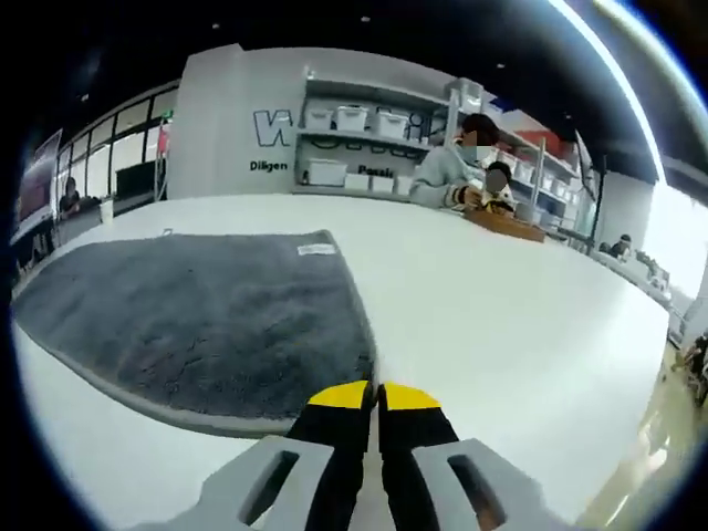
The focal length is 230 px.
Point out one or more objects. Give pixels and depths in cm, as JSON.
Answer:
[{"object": "small label", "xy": [315, 250], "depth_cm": 32.3}]

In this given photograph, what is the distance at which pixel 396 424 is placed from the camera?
0.241 feet

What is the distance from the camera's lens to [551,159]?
2.372 meters

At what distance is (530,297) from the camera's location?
28.4cm

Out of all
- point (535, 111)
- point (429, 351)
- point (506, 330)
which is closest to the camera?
point (429, 351)

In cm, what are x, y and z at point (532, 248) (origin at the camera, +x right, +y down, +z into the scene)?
(57.1, -9.6, 65.8)

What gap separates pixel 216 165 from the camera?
2.126 metres

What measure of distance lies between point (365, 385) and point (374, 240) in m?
0.347

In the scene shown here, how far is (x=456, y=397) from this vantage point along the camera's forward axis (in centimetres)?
12.8

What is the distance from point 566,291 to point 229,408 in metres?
0.514

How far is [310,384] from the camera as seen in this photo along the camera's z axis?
12.2cm

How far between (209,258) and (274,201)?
1.930 ft

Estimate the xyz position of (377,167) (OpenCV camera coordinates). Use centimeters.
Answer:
(13.4, -130.6, 261.0)

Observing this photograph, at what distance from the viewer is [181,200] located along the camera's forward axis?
816 millimetres

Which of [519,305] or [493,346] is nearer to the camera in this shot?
[493,346]

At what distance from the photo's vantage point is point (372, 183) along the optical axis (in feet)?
7.604

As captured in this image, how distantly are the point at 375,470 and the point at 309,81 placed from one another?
2.471 m

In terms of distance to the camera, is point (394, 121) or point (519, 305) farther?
point (394, 121)
